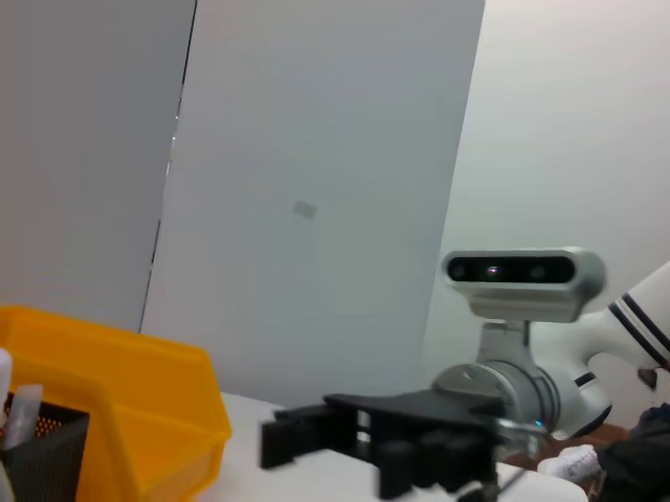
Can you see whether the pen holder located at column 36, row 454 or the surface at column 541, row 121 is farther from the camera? The surface at column 541, row 121
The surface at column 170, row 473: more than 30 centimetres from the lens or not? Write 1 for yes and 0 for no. 1
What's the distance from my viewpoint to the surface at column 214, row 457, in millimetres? 487 millimetres
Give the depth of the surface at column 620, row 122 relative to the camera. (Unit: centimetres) 245.6 centimetres
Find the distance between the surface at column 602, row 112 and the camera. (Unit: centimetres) 246.0 centimetres
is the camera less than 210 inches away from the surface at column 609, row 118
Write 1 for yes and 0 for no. 1
